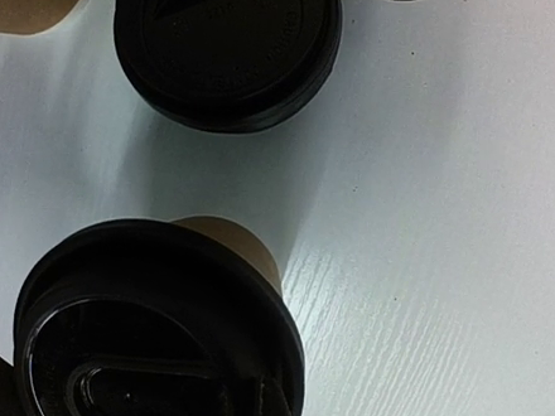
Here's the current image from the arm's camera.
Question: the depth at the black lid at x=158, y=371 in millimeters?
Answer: 95 mm

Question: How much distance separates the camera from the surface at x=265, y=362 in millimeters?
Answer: 100 mm

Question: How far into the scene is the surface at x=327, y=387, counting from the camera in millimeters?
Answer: 210 mm

